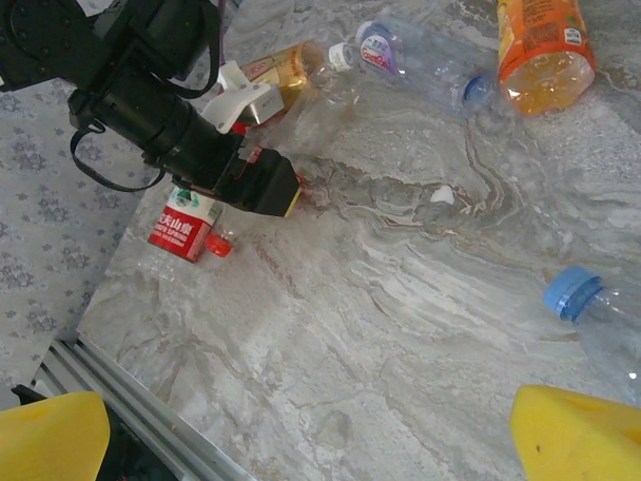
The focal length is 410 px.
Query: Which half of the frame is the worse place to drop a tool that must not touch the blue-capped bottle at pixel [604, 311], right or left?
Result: right
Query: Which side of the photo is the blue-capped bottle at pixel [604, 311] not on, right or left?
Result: left
